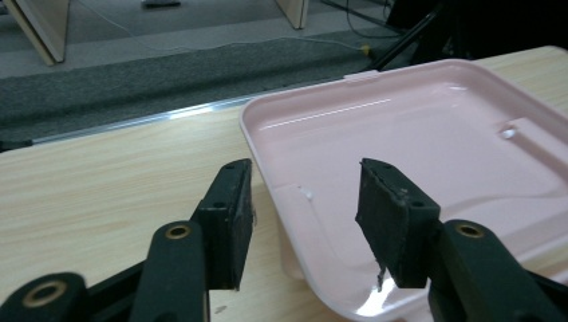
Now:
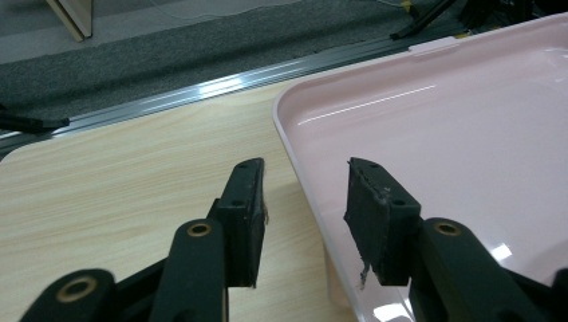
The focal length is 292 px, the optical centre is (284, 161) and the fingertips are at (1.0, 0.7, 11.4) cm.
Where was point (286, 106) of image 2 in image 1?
[249, 116]
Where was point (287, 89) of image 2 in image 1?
[249, 102]
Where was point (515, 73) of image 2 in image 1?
[425, 97]
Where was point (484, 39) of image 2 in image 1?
[398, 73]
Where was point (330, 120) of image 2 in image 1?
[286, 127]
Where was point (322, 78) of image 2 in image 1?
[277, 95]
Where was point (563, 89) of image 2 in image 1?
[458, 111]
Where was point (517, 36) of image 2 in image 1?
[421, 73]
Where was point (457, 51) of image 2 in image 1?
[379, 81]
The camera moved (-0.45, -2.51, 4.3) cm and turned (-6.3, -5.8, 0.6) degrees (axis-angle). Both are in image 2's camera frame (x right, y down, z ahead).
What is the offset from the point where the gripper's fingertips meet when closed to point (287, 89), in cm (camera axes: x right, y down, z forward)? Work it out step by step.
In image 1: (249, 102)
Lens distortion: small
With the camera's turn undone = (249, 102) rotated by (6.3, 5.8, -0.6) degrees = (277, 68)
Parallax in y = 68 - 89 = -21 px
Pixels from centre = 68 - 161 = -93 px
Depth = (focal length * move down - pixels from centre * move ahead) / parallax = (292 * (-2.51) - (-93) * 4.3) / (-21) = (-732.92 - (-399.9)) / (-21) = -333.02 / (-21) = 15.9 cm
Right of the camera = (x - centre x) * depth / focal length = (287 - 284) * 15.9 / 292 = 0.2 cm
Down from the camera = (y - centre y) * depth / focal length = (89 - 161) * 15.9 / 292 = -3.9 cm
Offset = (right, down, depth) - fingertips = (0.2, -3.9, 15.9) - (1.0, 0.7, 11.4) = (-0.8, -4.6, 4.5) cm
Between the fingers? no
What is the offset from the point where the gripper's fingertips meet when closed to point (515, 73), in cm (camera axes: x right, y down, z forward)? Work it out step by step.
In image 1: (425, 97)
Lens distortion: small
With the camera's turn undone = (425, 97) rotated by (6.3, 5.8, -0.6) degrees = (468, 56)
Parallax in x = 468 - 515 = -47 px
Pixels from centre = 468 - 284 = 184 px
Depth = (focal length * move right - pixels from centre * move ahead) / parallax = (292 * (-0.45) - 184 * 4.3) / (-47) = (-131.4 - 791.2) / (-47) = -922.6 / (-47) = 19.6 cm
Right of the camera ~ 15.7 cm
Down from the camera ~ -6.0 cm
Offset = (right, down, depth) - fingertips = (15.7, -6.0, 19.6) - (1.0, 0.7, 11.4) = (14.7, -6.7, 8.2) cm
Between the fingers? no
